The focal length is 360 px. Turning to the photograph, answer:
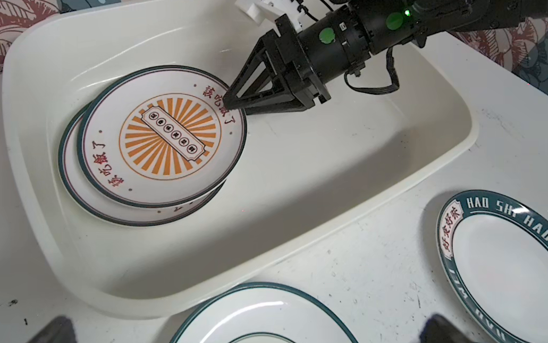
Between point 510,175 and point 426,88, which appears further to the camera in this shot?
point 510,175

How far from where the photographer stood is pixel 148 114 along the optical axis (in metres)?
0.399

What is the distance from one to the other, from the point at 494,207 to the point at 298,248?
308 millimetres

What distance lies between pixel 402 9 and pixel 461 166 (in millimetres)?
264

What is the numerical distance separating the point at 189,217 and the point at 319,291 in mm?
142

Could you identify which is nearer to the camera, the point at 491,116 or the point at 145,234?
the point at 145,234

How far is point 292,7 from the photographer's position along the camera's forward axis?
1.229 ft

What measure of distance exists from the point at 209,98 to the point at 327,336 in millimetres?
264

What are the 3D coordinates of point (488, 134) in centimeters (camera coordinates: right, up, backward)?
(31.5, 5.5, -55.7)

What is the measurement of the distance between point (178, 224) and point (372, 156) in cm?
25.8

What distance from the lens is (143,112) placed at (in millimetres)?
398

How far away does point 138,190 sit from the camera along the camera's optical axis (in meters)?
0.351

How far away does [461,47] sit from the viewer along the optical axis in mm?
684

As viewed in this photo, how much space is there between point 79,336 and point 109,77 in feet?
0.890

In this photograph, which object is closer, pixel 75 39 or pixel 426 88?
pixel 75 39

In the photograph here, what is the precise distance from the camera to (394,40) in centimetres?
33.2

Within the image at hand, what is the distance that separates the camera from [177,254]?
343mm

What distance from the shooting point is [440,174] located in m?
0.488

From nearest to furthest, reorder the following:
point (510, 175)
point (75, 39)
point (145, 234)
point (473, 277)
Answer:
point (145, 234)
point (75, 39)
point (473, 277)
point (510, 175)

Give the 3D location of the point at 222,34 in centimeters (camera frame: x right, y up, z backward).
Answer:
(-7.5, 18.5, -49.3)

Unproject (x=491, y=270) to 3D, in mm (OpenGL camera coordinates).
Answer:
(234, -97, -425)

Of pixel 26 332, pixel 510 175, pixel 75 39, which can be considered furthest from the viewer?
pixel 510 175

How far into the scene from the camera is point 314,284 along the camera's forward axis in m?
0.366
